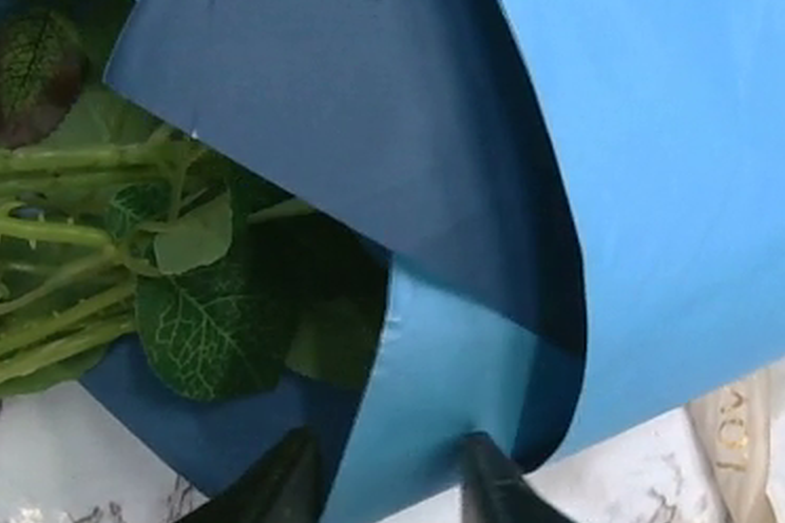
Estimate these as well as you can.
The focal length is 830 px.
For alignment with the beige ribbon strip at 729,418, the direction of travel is right.
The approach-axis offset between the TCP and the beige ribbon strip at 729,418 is 2.5 inches.
